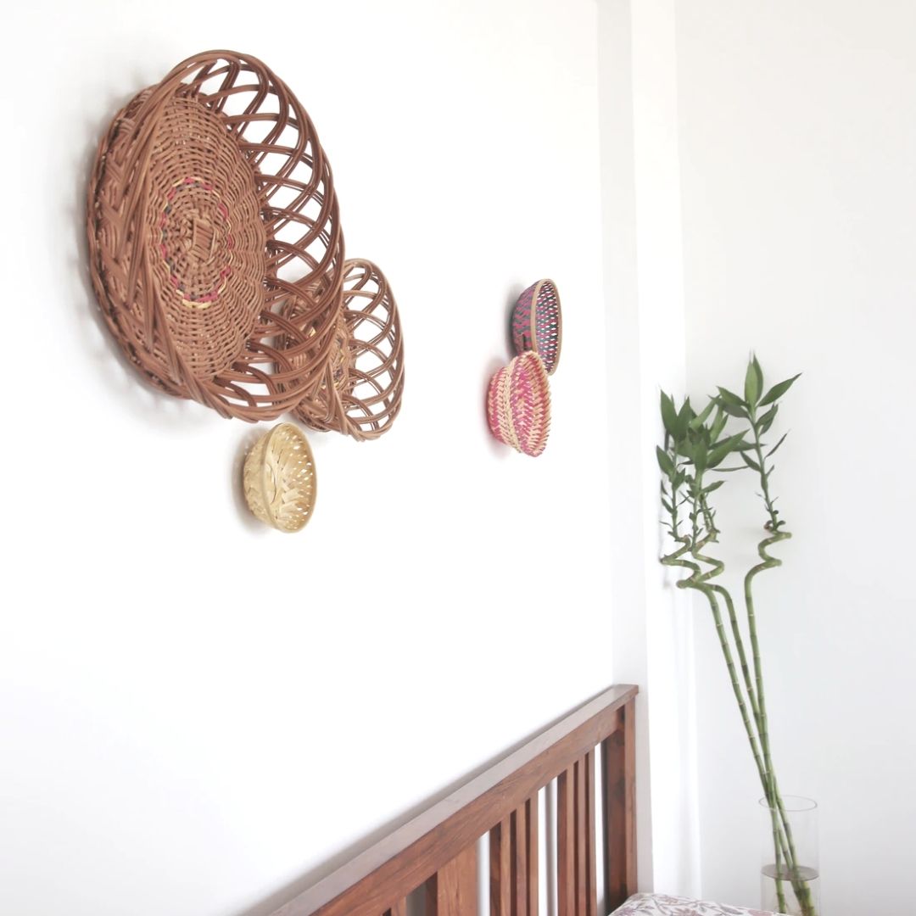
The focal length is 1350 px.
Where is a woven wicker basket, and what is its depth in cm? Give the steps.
Pixel: (216, 238)
Edges: (194, 57), (241, 416)
Apparent span = sqrt((241 - 194)^2 + (416 - 57)^2) = 362 px
Real span: about 41.8 cm
Depth = focal length * real span / apparent span = 1350 * 41.8 / 362 = 155.9 cm
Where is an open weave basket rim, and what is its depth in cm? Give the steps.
Pixel: (388, 366)
Edges: (351, 436), (377, 265)
Apparent span = sqrt((377 - 351)^2 + (436 - 265)^2) = 173 px
Real span: about 23.8 cm
Depth = focal length * real span / apparent span = 1350 * 23.8 / 173 = 185.7 cm
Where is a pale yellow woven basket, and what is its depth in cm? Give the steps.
Pixel: (282, 478)
Edges: (279, 424), (283, 530)
Apparent span = sqrt((283 - 279)^2 + (530 - 424)^2) = 106 px
Real span: about 13.0 cm
Depth = focal length * real span / apparent span = 1350 * 13.0 / 106 = 165.6 cm
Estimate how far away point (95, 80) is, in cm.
148.0
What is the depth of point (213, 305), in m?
1.545
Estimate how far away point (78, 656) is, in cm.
143.2
